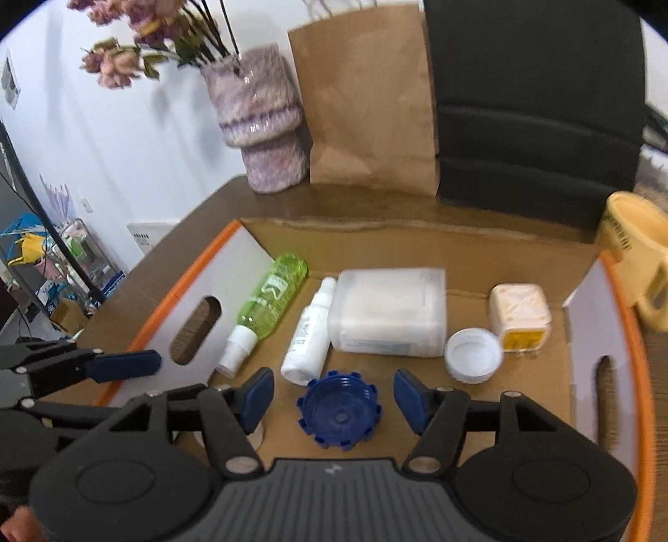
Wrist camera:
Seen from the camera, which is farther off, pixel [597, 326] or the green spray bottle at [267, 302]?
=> the green spray bottle at [267, 302]
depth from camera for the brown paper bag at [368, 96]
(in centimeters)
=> about 34.4 cm
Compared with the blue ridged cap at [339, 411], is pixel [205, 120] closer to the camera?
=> no
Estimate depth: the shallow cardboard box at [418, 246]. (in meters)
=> about 0.243 m
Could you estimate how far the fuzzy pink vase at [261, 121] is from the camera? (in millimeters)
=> about 390 mm
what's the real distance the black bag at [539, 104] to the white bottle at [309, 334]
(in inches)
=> about 13.0 in
